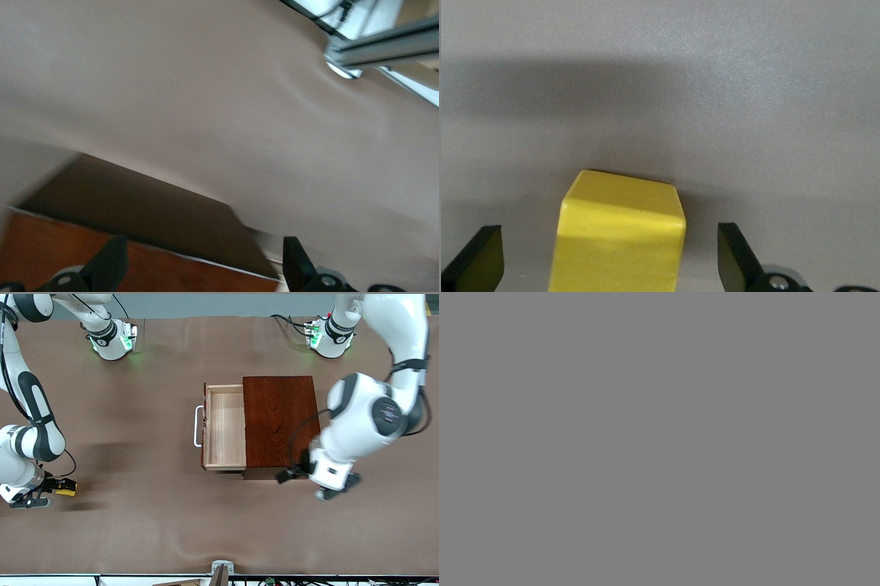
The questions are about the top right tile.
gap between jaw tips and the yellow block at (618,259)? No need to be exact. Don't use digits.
two centimetres
